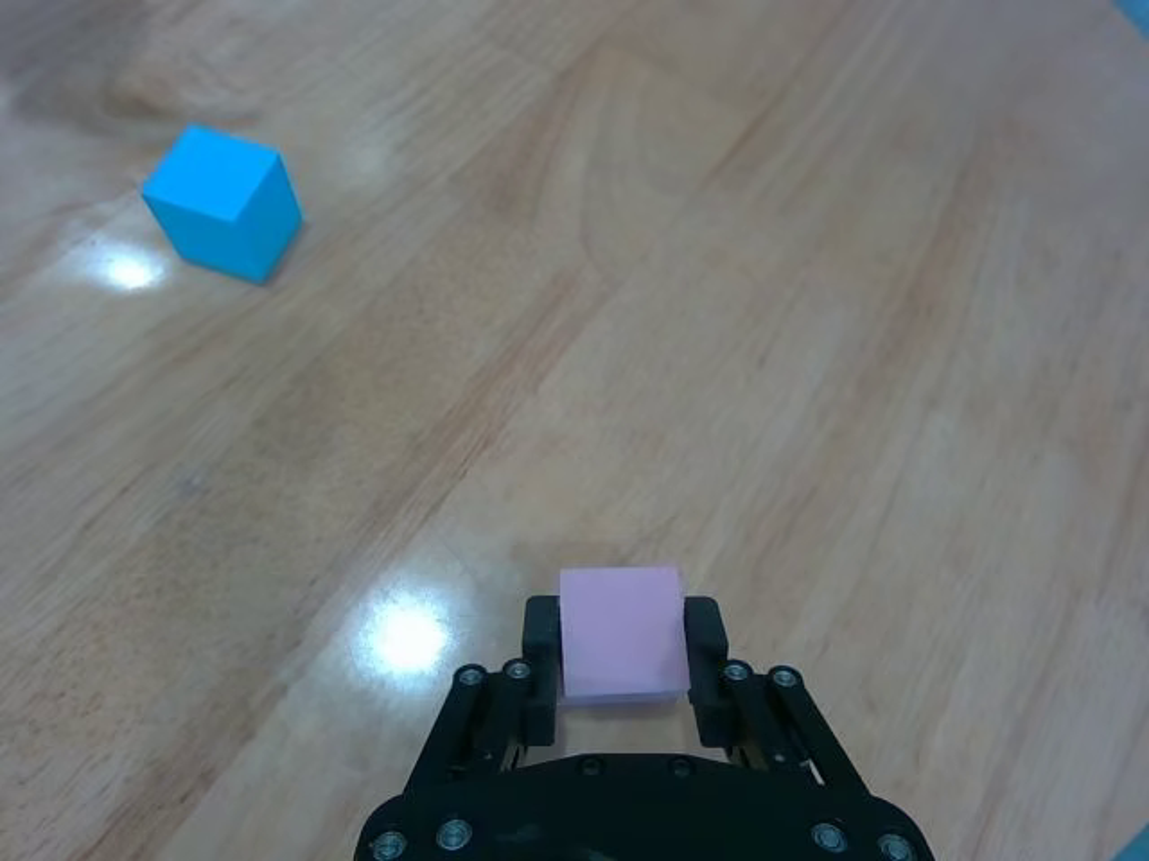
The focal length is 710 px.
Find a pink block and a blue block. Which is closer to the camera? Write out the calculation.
Pink block: pixel (623, 637), depth ≈ 15.8 cm
Blue block: pixel (221, 198), depth ≈ 20.8 cm
Depths: 15.8 < 20.8
Closer: pink block
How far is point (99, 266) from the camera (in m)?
0.23
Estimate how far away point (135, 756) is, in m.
0.17
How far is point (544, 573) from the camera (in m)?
0.20
